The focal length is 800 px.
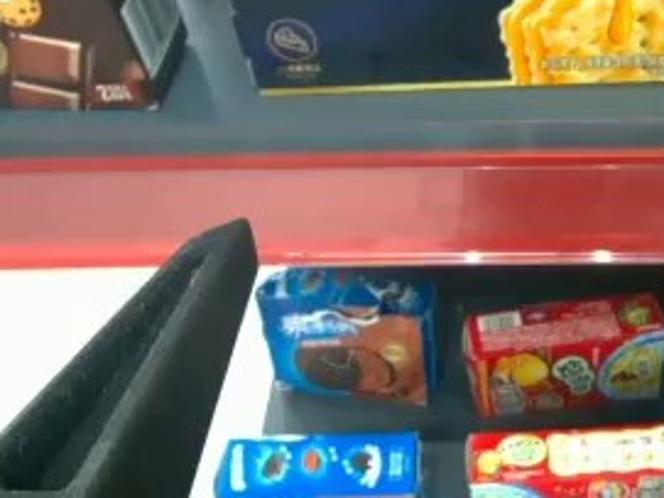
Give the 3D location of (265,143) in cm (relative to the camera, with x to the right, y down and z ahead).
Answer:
(-1.9, -3.4, 27.2)

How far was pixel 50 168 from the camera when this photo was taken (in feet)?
0.949

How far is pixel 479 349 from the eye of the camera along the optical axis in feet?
1.867

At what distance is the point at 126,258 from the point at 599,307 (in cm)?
36.7

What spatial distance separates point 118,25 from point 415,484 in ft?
1.130

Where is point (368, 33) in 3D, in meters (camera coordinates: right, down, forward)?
(0.013, -0.068, 0.261)

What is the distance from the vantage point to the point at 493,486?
0.511 m

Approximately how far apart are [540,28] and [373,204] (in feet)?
0.256

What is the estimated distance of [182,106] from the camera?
288mm

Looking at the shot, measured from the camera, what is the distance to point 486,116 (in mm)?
256

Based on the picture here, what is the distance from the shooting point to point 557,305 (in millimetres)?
569

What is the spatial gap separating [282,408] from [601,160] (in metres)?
0.453

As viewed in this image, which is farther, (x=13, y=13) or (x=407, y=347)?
(x=407, y=347)

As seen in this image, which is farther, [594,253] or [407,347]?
[407,347]

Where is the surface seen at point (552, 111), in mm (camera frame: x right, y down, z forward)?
(71, -44, 253)

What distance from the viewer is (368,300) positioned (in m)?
0.581

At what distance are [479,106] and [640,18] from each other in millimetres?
58

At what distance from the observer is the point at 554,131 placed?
25.0 cm

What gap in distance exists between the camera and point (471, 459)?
0.520 m

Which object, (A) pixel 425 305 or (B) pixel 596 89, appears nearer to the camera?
(B) pixel 596 89

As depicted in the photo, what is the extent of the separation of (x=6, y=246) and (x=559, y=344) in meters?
0.373
